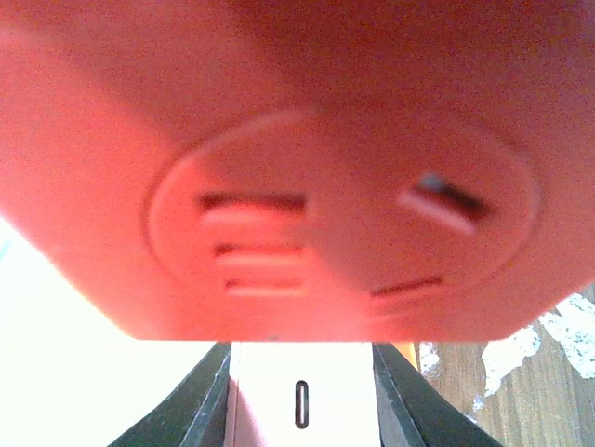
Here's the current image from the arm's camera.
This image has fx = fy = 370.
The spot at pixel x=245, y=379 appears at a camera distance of 7 cm.
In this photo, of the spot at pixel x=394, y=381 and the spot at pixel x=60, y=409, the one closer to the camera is the spot at pixel x=394, y=381.
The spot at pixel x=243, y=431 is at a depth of 6 cm.
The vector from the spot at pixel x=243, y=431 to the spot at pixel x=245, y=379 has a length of 1 cm.
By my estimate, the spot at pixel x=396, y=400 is 6 cm from the camera.
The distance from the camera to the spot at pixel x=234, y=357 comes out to 7 cm.
